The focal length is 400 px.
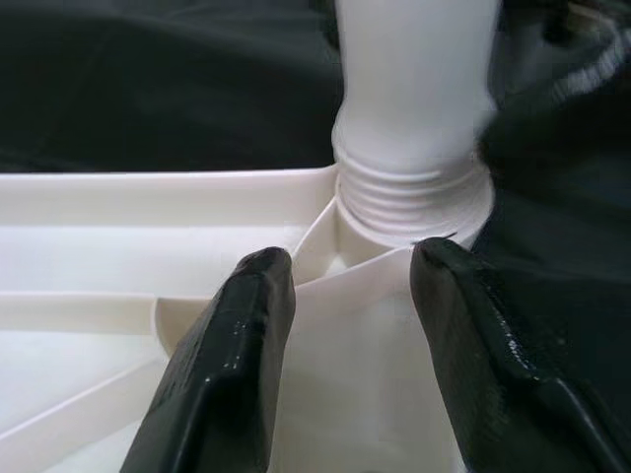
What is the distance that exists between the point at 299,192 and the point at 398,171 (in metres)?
0.051

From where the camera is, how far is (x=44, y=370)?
147mm

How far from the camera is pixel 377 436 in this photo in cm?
11.4

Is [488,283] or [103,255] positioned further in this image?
[103,255]

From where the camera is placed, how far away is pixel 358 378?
0.124 metres

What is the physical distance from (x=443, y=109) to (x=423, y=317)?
56 millimetres

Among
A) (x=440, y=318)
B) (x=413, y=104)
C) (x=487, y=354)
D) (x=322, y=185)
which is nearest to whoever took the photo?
(x=487, y=354)

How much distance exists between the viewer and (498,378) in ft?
0.192

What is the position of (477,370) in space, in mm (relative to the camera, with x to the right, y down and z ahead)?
(25, 21, 64)

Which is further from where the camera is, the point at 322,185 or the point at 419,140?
the point at 322,185

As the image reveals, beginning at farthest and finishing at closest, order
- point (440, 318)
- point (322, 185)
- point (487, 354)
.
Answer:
point (322, 185) → point (440, 318) → point (487, 354)

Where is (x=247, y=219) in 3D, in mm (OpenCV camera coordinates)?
(-31, -7, 176)

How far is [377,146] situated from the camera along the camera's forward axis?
11.9 centimetres

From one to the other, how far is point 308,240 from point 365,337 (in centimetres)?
4.2

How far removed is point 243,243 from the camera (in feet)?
0.574

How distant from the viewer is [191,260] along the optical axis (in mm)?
173

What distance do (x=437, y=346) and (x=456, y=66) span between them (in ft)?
0.229

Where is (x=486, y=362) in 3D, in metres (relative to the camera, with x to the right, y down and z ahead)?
(0.025, 0.019, 0.061)

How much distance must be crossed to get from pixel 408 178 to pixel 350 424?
7.4 centimetres

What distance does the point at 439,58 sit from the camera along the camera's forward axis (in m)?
0.101

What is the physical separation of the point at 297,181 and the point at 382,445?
0.095m

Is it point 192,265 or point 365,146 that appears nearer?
point 365,146

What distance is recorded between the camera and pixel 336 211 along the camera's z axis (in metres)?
0.146
